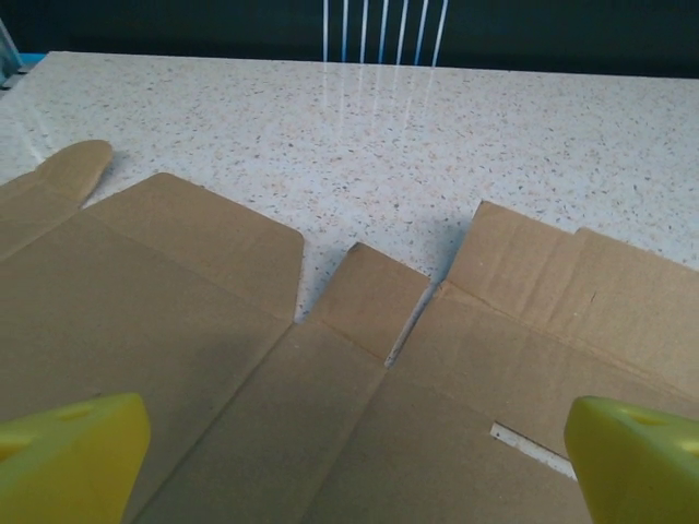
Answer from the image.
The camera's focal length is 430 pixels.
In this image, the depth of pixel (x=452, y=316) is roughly 22.0 cm.
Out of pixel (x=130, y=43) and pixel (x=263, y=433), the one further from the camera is pixel (x=130, y=43).
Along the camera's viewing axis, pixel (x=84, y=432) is 7.4 cm out.
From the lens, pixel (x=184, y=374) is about 19.2 cm away.
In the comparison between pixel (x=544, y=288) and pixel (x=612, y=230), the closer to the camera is pixel (x=544, y=288).
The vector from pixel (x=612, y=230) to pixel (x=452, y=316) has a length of 13.6 cm.
